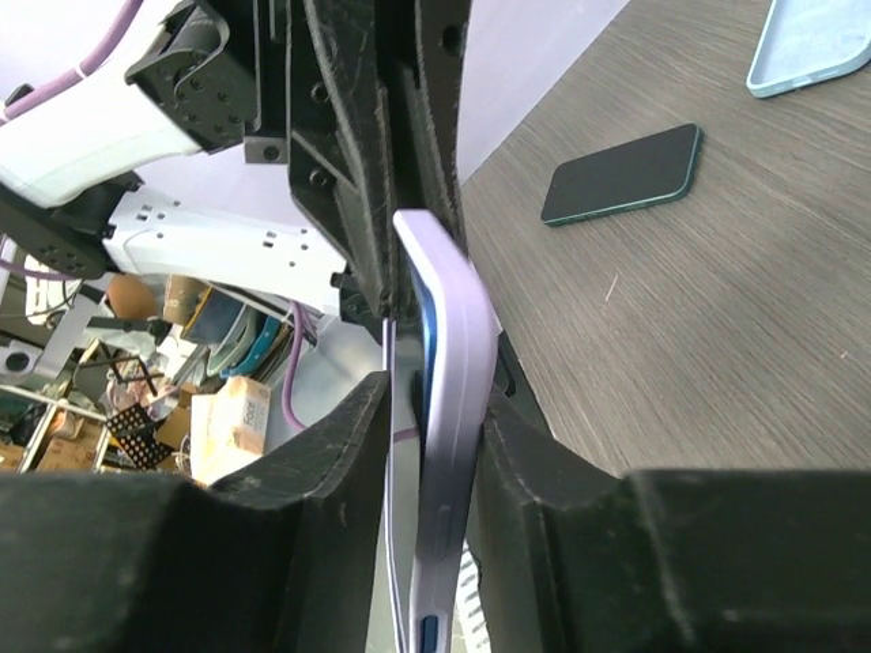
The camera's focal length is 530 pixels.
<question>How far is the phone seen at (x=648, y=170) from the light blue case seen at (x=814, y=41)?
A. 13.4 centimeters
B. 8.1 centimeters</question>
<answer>A. 13.4 centimeters</answer>
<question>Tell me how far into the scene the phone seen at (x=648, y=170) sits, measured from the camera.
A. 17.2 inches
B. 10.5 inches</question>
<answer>A. 17.2 inches</answer>
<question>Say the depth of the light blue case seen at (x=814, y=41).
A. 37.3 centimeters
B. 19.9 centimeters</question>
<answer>A. 37.3 centimeters</answer>
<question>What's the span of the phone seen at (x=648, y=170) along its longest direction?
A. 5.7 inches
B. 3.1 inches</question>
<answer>A. 5.7 inches</answer>
